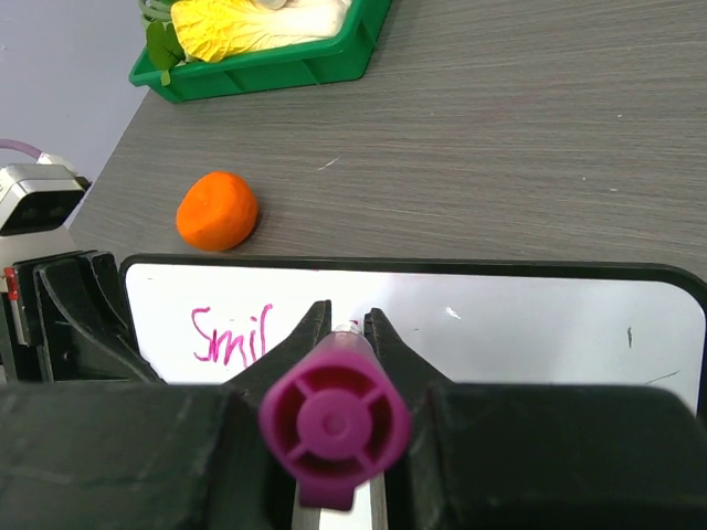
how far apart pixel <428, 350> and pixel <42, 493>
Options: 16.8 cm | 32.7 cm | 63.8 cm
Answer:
16.8 cm
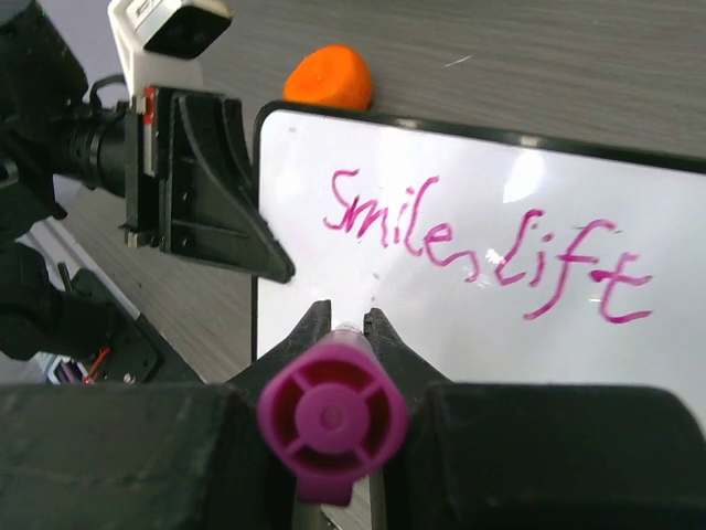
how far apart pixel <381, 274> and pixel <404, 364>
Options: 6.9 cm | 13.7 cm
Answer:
13.7 cm
